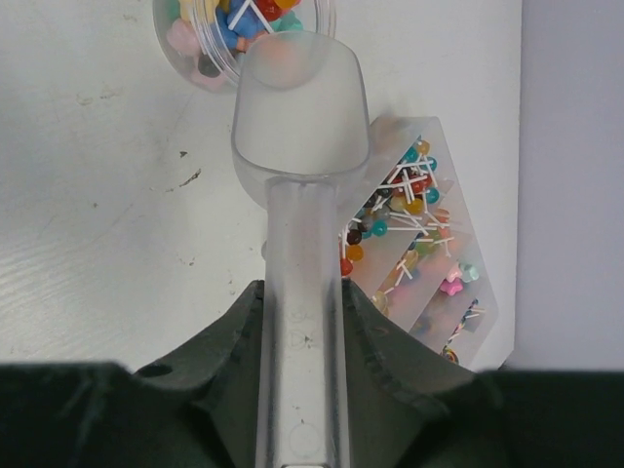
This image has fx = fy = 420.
Input: Give me the range from the camera to the spot at (194, 211). [millimetres] Number only.
Output: 274
Input: Kindly provide the distance between the spot at (35, 103) and the spot at (255, 420). [millimetres] Number only.
Output: 196
Input: Is the gap between the camera and the spot at (490, 184) smaller than 400 millimeters?
Output: No
Input: Work out how far the spot at (110, 353) is from the camera's viewpoint. [millimetres] Number only.
Output: 254
Input: Guess how far the spot at (216, 95) is from the lens. [millimetres] Number only.
Output: 269
Input: Tell me the distance from the viewpoint to the spot at (255, 420). [millimetres] Number only.
Output: 96
Input: The spot at (194, 211) to the spot at (588, 304), how far (millimetres)? Number only.
Output: 589
Input: In this photo, does the spot at (588, 304) lie less than 1400 millimeters from the point the shot was taken from?
Output: Yes
